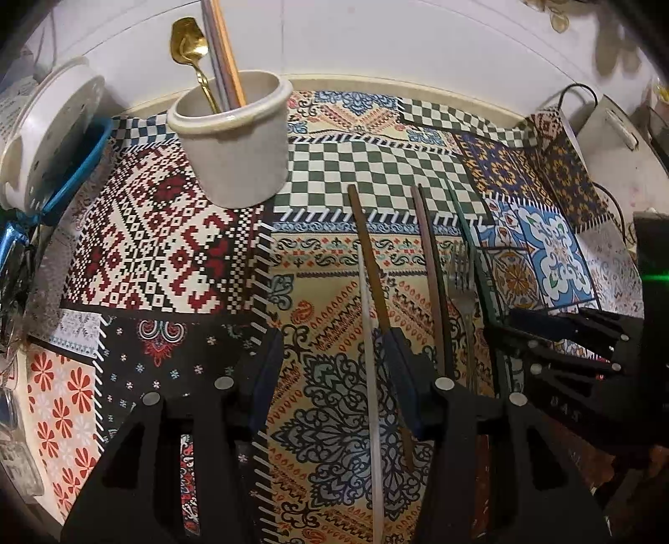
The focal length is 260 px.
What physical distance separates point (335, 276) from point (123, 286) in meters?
0.182

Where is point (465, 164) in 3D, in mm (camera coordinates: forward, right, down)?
(262, 156, -126)

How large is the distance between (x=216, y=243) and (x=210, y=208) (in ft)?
0.128

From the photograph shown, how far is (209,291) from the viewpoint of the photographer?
0.171 m

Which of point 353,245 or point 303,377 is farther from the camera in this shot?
point 353,245

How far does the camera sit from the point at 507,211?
0.766 feet

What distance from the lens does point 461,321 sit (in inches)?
7.00

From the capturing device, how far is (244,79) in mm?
158

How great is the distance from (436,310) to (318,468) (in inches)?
5.47

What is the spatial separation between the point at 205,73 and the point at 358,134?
21.9cm

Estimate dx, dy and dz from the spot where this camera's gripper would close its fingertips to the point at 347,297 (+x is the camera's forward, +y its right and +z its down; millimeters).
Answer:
(49, 9, -16)

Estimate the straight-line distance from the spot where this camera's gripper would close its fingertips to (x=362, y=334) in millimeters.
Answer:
43

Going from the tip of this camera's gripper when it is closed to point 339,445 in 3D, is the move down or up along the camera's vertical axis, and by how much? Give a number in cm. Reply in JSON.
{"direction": "down", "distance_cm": 7.6}

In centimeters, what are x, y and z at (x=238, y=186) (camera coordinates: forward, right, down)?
(18.1, -7.4, -6.4)

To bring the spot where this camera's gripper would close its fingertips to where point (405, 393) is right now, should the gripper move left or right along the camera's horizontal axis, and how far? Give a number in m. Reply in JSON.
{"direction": "right", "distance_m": 0.025}

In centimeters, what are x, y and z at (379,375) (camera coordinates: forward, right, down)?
(15.7, 2.9, 7.0)

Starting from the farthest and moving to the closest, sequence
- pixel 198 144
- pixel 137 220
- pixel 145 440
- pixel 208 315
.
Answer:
pixel 137 220 → pixel 208 315 → pixel 198 144 → pixel 145 440

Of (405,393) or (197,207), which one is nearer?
(405,393)

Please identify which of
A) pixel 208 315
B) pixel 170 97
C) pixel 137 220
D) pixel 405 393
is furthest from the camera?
pixel 170 97

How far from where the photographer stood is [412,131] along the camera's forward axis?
0.921 feet

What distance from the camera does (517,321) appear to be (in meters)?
0.166

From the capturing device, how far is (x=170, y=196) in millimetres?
206

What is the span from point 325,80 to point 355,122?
73 mm

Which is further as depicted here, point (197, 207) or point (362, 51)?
point (362, 51)

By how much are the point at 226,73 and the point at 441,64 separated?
280 millimetres

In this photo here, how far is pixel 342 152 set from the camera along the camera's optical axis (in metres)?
0.247

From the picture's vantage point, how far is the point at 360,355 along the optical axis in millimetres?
162
